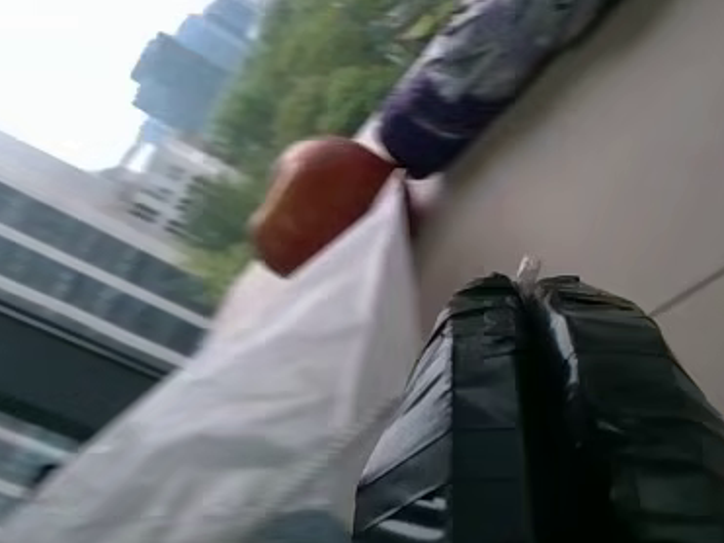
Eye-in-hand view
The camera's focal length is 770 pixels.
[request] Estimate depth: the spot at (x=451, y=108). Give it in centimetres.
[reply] Depth: 35.6 cm.
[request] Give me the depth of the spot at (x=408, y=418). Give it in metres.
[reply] The camera is 0.070 m from the spot at (x=408, y=418).
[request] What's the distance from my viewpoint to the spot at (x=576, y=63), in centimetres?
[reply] Maybe 32.1 cm.
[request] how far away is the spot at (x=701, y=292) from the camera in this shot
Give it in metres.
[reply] It's about 0.191 m away.
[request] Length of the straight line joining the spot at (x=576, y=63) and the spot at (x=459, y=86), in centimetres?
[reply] Approximately 5.4 cm.
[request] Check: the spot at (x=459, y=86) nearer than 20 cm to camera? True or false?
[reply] false
